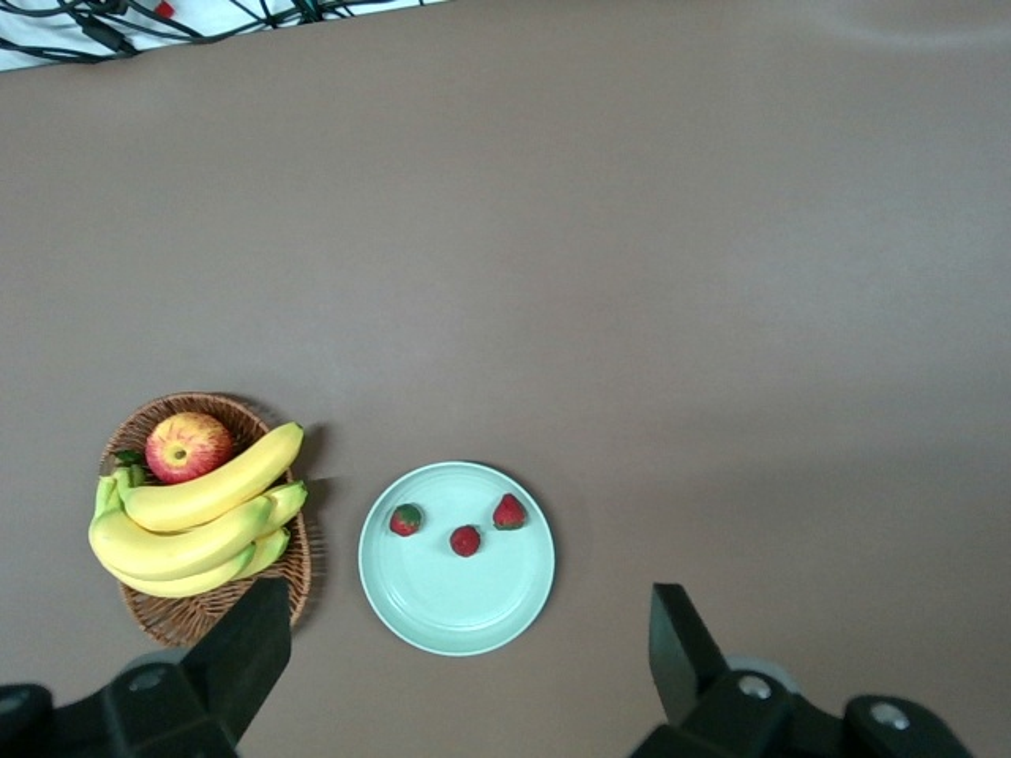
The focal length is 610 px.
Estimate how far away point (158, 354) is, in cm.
65.2
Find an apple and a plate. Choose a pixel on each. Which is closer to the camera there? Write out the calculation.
Apple: at (187, 446), depth ≈ 58.0 cm
Plate: at (447, 604), depth ≈ 64.0 cm
Compare the depths: 58.0 < 64.0
Closer: apple
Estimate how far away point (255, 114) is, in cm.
64.3
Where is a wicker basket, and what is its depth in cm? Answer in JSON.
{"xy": [174, 622], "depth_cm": 64.0}
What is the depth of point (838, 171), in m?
0.62
